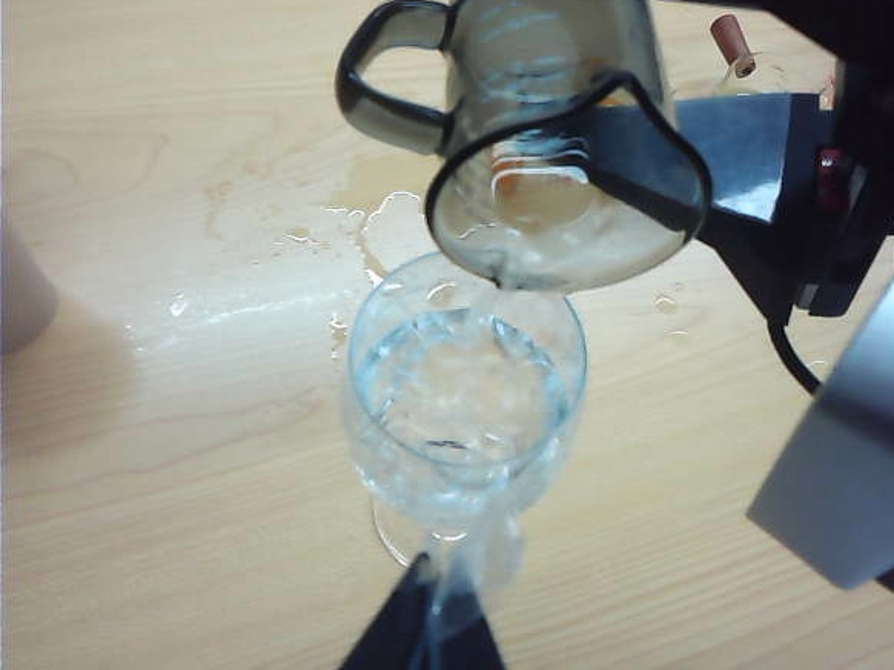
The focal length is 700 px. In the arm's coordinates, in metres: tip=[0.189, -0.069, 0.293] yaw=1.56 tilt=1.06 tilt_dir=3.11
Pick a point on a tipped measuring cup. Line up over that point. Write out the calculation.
Tipped measuring cup: pixel (561, 163)
Where the gripper would land: below the picture
Gap right in the picture ≈ 0.020 m
Gap up in the picture ≈ 0.084 m
Picture right, in the arm's axes = (cos(yaw), sin(yaw)) = (cos(1.56), sin(1.56)) = (0.011, 1.000)
Picture up, in the arm's axes = (-sin(yaw), cos(yaw)) = (-1.000, 0.011)
Move = gap right × picture right + gap up × picture up = 0.020 × (0.011, 1.000) + 0.084 × (-1.000, 0.011) = (-0.084, 0.021) m
New position = tip + move = (0.189, -0.069) + (-0.084, 0.021) = (0.105, -0.048) m
Distance to move = √((-0.084)² + 0.021²) = 0.087 m
Lined up before moving (within 0.02 m)? 0.087 ≥ 0.02, so no
